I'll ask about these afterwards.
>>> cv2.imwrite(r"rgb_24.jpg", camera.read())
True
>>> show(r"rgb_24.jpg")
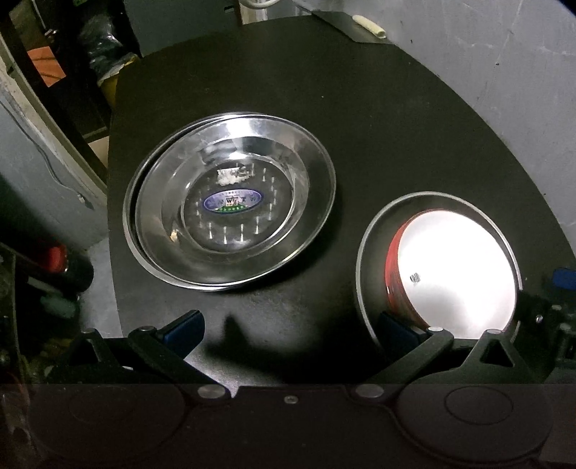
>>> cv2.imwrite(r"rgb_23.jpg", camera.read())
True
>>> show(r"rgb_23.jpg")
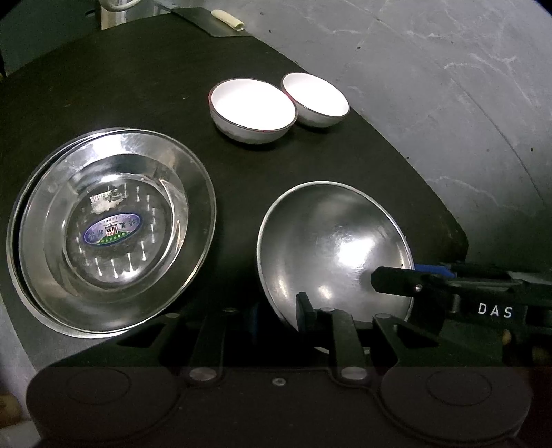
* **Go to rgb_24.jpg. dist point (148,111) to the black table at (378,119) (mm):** 290
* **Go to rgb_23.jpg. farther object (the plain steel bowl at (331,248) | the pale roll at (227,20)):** pale roll
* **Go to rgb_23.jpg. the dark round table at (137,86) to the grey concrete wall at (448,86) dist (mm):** 389
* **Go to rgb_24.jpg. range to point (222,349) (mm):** 178
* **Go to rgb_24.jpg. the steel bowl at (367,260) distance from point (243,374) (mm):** 115
